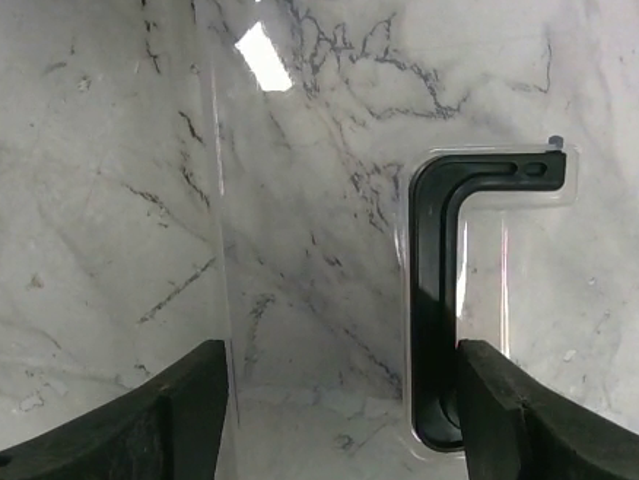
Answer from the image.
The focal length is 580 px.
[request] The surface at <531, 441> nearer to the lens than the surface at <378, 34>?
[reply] yes
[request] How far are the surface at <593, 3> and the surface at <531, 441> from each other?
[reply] approximately 12.5 cm
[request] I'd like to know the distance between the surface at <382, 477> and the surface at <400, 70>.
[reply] approximately 11.8 cm
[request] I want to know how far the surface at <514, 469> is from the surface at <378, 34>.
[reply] approximately 11.0 cm
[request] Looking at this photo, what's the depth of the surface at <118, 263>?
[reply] approximately 15.3 cm
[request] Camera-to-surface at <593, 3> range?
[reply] approximately 15.4 cm
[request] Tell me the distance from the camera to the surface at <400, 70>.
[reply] approximately 15.2 cm
